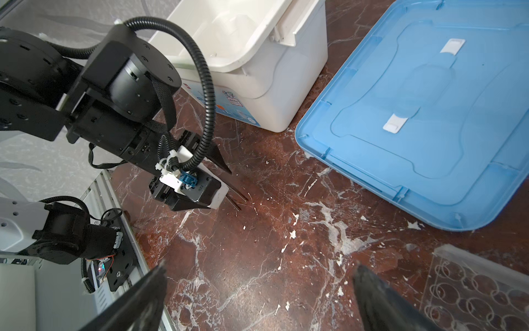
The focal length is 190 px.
[request] Compute the lateral displacement of the blue lid at pixel (x=449, y=169) from the center of the fingertips. (in cm) Roughly is fine. Answer in JSON. Use signs: + is left.
[reply] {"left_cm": -23}
[request] How far does the blue label at pixel (x=226, y=98) sit to either side of the jaws in cm? Roughly is fine. Answer in JSON. Positive means left.
[reply] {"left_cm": 5}
[request] Determine the axial distance between the fingertips and the blue label at pixel (x=226, y=98). (in cm) Roughly is fine. Answer in JSON.
[reply] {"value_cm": 28}
[request] To aim straight at the white bin at pixel (x=261, y=40), how far up or down in the tool frame should the gripper travel in cm? Roughly is fine. Answer in JSON. Count up as positive.
[reply] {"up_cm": 11}
